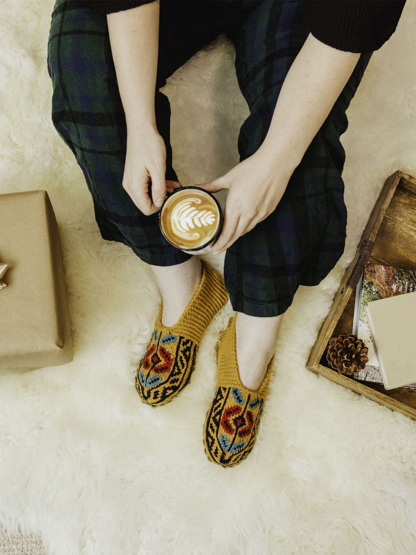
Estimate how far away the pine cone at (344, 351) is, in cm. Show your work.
Endpoints: (325, 353), (367, 353)
Actual size ≈ 8.8 cm
Apparent size = 367 − 325 = 42 px
Focal length ≈ 360 px
Distance from the camera = focal length × actual size / apparent size = 360 × 8.8 / 42 = 75.4 cm
